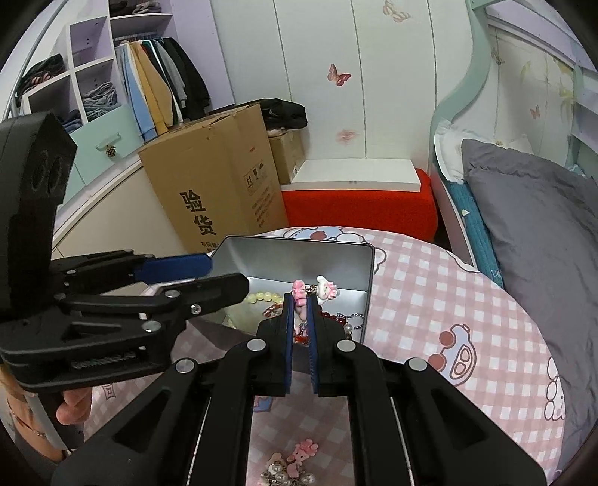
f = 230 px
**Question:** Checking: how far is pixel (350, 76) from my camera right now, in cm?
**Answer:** That's 94 cm.

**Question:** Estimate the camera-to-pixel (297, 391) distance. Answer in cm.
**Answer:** Roughly 16 cm.

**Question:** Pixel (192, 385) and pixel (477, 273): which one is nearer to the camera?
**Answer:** Pixel (192, 385) is closest.

